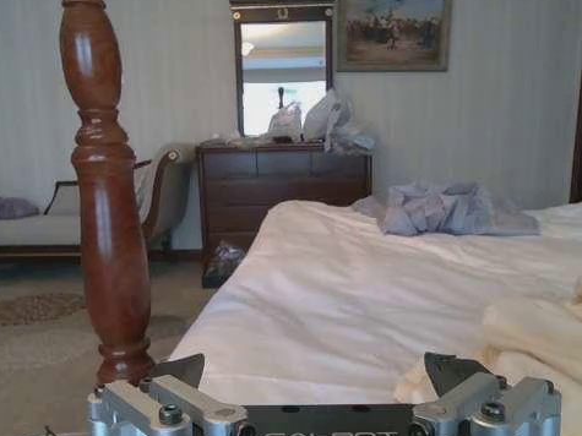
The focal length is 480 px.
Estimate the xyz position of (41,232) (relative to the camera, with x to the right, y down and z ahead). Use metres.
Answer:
(-1.610, 0.092, 3.100)

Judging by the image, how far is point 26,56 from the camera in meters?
3.68

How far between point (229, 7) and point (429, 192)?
2795mm

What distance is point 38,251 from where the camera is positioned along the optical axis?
3102 mm

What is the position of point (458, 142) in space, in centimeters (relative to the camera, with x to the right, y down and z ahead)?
(126.6, -56.4, 368.0)

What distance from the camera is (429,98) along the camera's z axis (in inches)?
143.46

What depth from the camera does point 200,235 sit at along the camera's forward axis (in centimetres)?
379.3

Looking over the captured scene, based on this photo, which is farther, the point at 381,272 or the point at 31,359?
the point at 31,359

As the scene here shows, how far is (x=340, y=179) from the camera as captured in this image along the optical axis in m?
3.25

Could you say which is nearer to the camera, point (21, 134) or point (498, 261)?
point (498, 261)

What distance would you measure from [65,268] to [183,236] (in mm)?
894

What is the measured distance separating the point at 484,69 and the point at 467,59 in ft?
0.48

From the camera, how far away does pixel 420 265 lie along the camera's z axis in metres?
0.81

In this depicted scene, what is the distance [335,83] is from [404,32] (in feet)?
2.01

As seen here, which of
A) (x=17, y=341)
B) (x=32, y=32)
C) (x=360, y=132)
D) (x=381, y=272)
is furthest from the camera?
(x=32, y=32)

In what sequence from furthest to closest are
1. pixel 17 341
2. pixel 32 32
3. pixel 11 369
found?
pixel 32 32 → pixel 17 341 → pixel 11 369

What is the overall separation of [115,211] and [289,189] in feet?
8.50

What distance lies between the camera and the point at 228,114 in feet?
12.11

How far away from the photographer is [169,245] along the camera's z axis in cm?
380.0

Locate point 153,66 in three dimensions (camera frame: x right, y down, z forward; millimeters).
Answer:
(-1018, -1121, 3667)

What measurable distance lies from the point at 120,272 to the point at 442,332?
0.46 meters

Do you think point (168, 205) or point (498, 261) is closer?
point (498, 261)

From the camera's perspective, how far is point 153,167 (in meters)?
3.01
